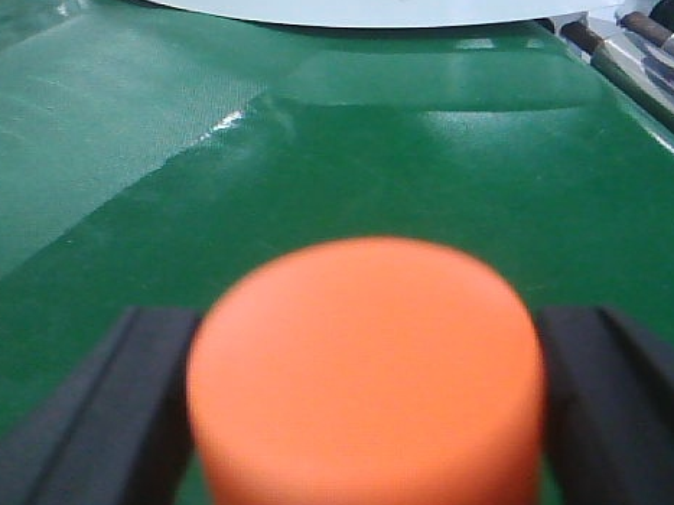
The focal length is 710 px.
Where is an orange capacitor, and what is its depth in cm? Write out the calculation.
Position in the image: (365, 377)
Edge pixels: (188, 387), (543, 387)
Apparent size = 543 − 188 = 355 px
True size ≈ 4.4 cm
Depth = focal length × true size / apparent size = 710 × 4.4 / 355 = 8.8 cm
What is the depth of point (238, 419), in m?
0.089
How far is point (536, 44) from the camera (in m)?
0.358
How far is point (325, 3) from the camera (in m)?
0.364
